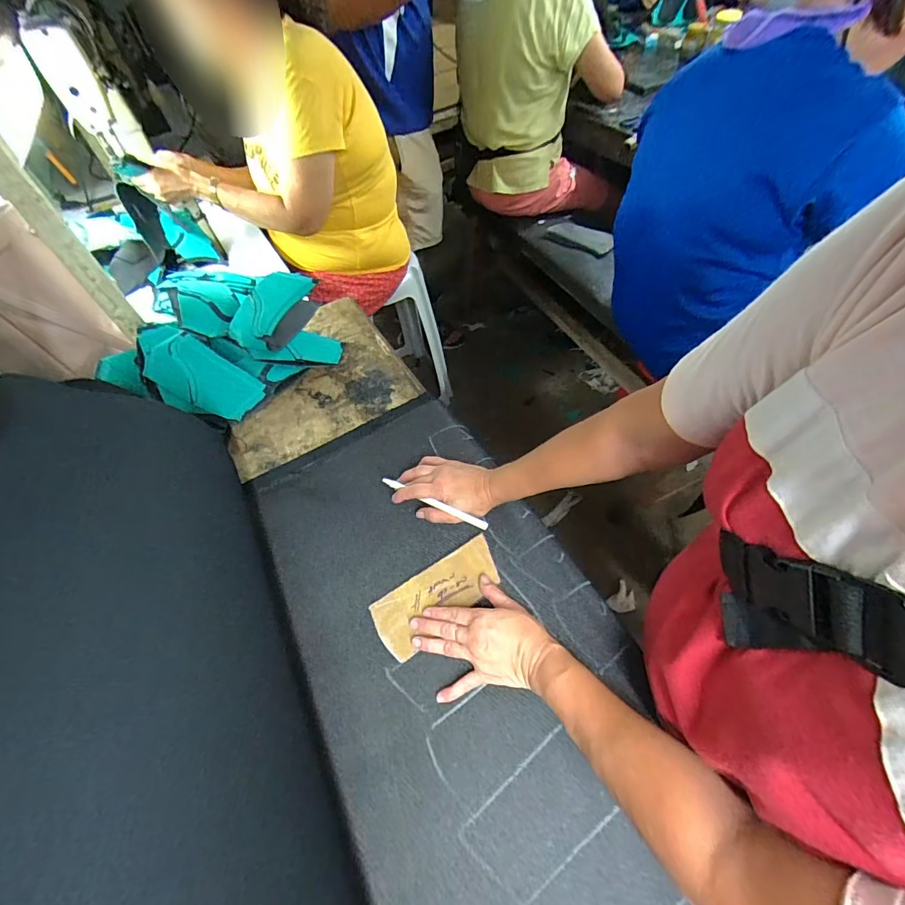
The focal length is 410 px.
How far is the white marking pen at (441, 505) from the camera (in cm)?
54.0
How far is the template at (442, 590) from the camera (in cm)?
49.6
